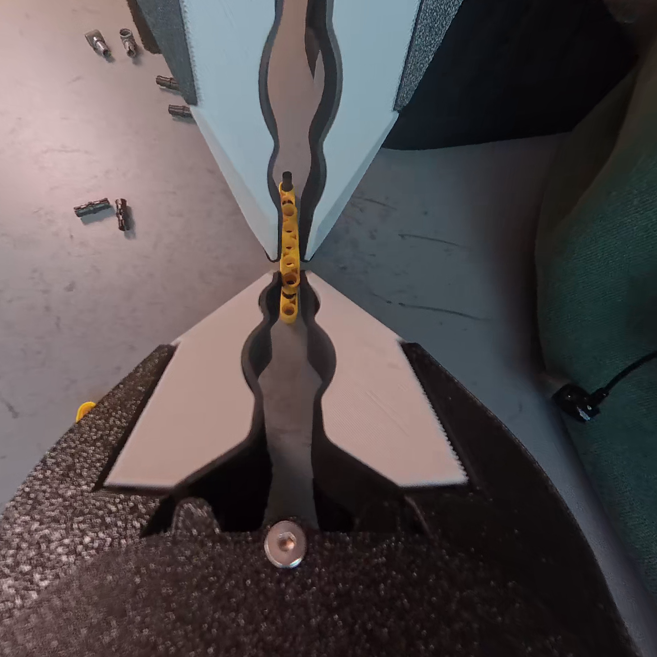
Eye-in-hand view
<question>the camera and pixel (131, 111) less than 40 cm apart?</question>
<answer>yes</answer>
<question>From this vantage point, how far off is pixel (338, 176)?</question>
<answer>It's about 12.4 cm away.</answer>
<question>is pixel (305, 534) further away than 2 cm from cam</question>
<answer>yes</answer>
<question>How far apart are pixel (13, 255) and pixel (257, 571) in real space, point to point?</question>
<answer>It comes to 18.6 cm.</answer>
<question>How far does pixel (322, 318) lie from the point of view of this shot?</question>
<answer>I'd estimate 10.7 cm.</answer>
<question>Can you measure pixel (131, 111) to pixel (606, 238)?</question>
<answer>Somewhere around 22.8 cm.</answer>
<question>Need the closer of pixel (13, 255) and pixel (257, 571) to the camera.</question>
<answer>It looks like pixel (257, 571) is nearer.</answer>
